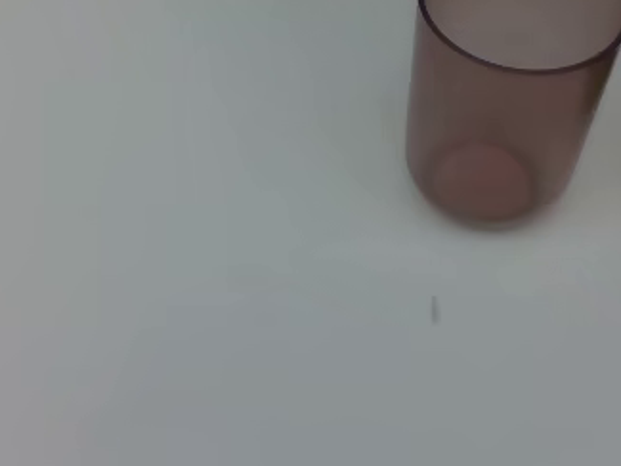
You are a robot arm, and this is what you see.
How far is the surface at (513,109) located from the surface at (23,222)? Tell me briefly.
Measured in 3D, the distance from the surface at (513,109) to the surface at (23,222) is 189mm.
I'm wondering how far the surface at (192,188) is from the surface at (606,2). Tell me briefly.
The real-world distance between the surface at (606,2) and the surface at (192,188) is approximately 169mm.
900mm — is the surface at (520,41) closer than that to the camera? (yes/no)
Yes.
